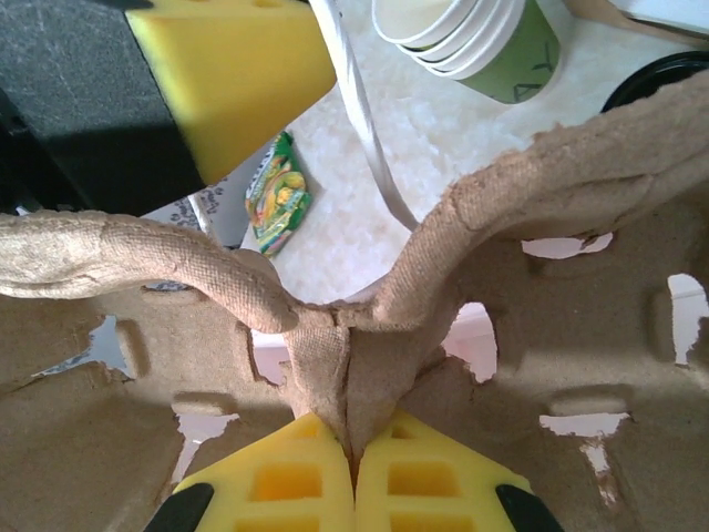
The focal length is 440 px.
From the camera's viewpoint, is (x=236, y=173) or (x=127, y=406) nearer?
(x=127, y=406)

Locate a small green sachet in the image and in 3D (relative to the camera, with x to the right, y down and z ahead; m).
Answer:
[277, 188], at (-0.108, -0.114, 0.607)

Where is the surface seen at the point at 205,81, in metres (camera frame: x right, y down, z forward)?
(-0.028, -0.035, 0.081)

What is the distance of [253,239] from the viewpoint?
70.5cm

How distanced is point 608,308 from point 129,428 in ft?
0.423

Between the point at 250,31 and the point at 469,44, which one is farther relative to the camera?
the point at 469,44

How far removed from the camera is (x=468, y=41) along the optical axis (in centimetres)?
28.6

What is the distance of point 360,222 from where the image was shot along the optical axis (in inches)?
20.77

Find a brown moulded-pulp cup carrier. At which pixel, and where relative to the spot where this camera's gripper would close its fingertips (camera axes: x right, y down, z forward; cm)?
(532, 277), offset (3.6, -3.4, -0.4)

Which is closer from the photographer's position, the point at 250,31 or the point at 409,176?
the point at 250,31

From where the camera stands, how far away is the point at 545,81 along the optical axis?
0.357m

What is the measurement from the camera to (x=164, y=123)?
8.4cm

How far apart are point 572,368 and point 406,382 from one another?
4.4 cm

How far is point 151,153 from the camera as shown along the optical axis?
8.9 centimetres

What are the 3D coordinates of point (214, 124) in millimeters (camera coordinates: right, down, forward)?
(-28, -29, 86)

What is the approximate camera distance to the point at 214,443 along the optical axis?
12.0cm

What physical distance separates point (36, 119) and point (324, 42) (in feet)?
0.193

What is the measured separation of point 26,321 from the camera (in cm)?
10.4

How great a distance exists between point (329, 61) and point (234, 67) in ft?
0.072
